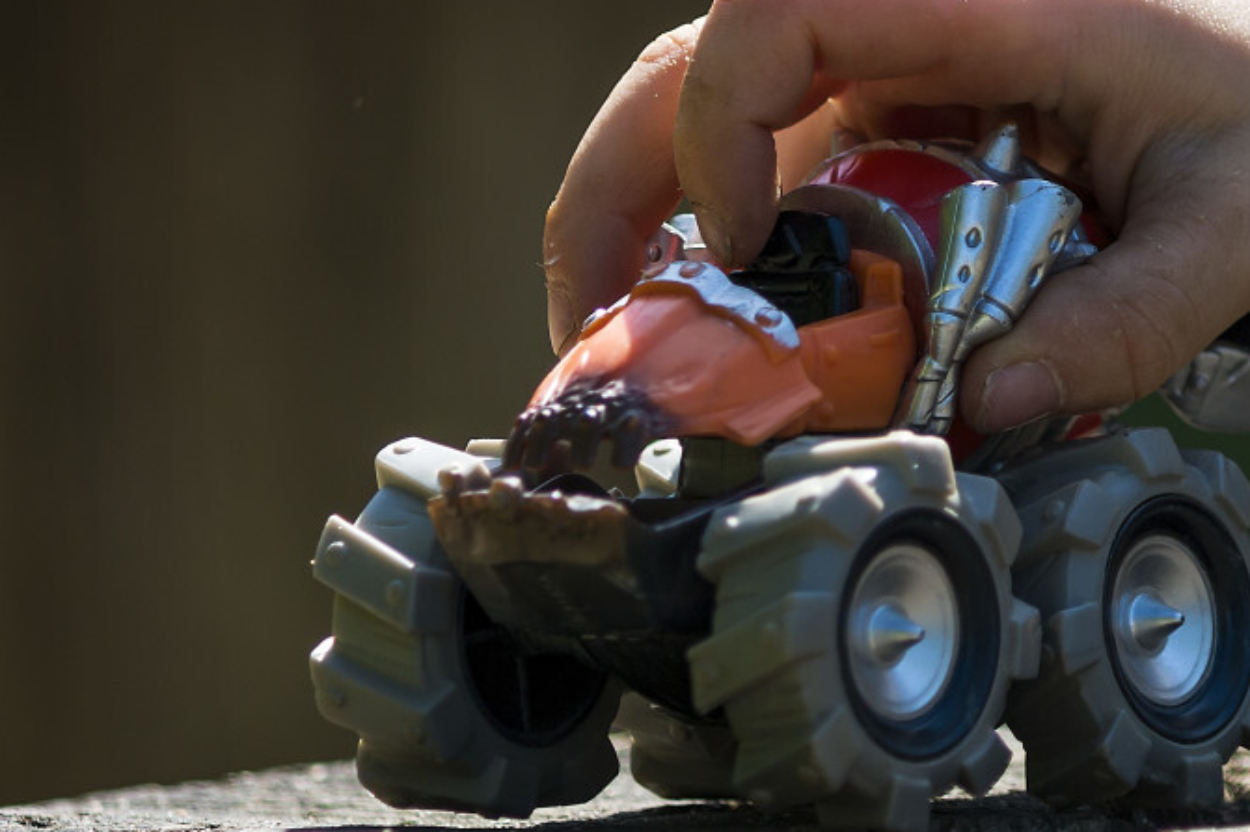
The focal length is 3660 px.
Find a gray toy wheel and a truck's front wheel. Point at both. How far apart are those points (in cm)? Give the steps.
Gray toy wheel: pixel (861, 630), depth ≈ 31.7 cm
Truck's front wheel: pixel (444, 665), depth ≈ 33.5 cm
Gap across the image ≈ 3.9 cm
Depth gap = 33.5 - 31.7 = 1.8 cm
Distance = √(gap across the image² + depth gap²) = √(3.9² + 1.8²) = 4.3 cm
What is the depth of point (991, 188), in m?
0.348
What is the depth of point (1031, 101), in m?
0.365
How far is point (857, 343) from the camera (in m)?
0.340
